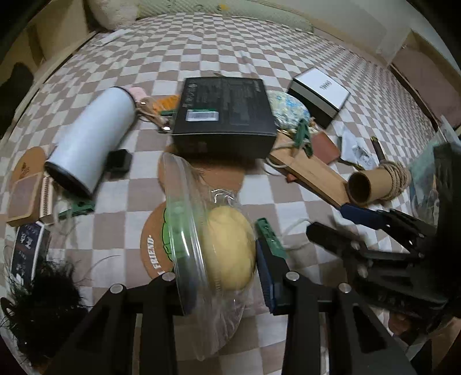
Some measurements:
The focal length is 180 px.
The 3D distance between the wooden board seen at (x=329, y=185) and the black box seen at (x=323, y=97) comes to 14.7cm.
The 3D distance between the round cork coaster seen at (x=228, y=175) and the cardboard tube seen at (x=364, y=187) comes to 17.6cm.
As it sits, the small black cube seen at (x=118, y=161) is 2.4cm tall.
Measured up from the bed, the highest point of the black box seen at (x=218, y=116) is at 6.6cm.
